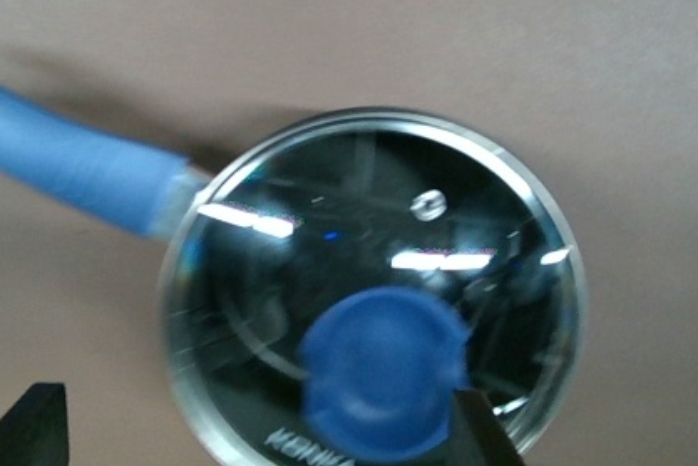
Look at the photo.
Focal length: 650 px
Alignment to the lid at pixel [379, 264], two components please: lateral and vertical.
A) left by 4 centimeters / up by 1 centimeter
B) right by 4 centimeters / up by 1 centimeter
B)
How far must the end effector move forward until its tips are level with the lid at pixel [379, 264]?
A) 20 centimeters
B) 12 centimeters
B)
